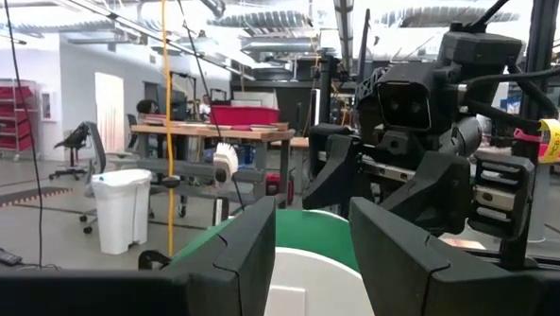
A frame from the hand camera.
Query: Is the camera closer to point (358, 243) than to point (480, 207)? Return JSON.
Result: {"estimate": true}
Query: Say whether point (378, 107) is located less than 0.5 metres from the camera that shot this. Return JSON.
Result: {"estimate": true}
Query: Distance from point (378, 107) to point (379, 106), in metres? Return JSON.
Result: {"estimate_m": 0.002}
Query: So how far is point (330, 186) from point (313, 146), in metres? Return JSON.
Result: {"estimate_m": 0.081}
